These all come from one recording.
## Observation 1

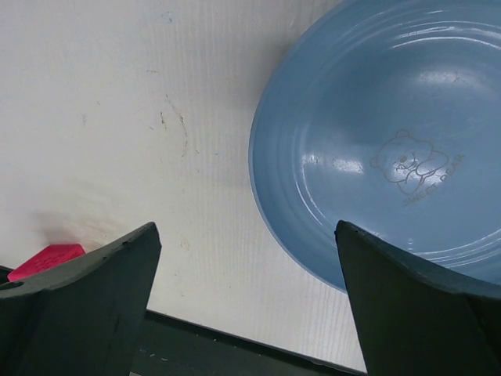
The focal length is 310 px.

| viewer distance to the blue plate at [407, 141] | 18.1 cm |
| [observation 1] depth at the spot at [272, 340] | 31.5 cm |
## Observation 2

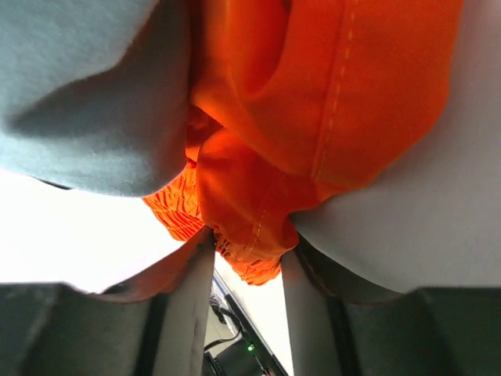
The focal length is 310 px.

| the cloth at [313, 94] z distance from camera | 6.7 cm |
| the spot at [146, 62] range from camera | 7.2 cm |
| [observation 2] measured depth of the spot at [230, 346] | 47.6 cm |
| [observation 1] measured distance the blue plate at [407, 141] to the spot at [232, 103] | 11.3 cm |
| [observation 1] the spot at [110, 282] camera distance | 9.8 cm |
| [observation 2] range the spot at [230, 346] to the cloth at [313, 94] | 48.9 cm |
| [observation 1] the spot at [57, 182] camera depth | 30.2 cm |
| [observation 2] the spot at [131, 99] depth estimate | 7.5 cm |
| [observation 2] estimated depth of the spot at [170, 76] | 7.9 cm |
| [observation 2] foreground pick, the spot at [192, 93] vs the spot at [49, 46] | The spot at [49, 46] |
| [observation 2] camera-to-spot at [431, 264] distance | 7.6 cm |
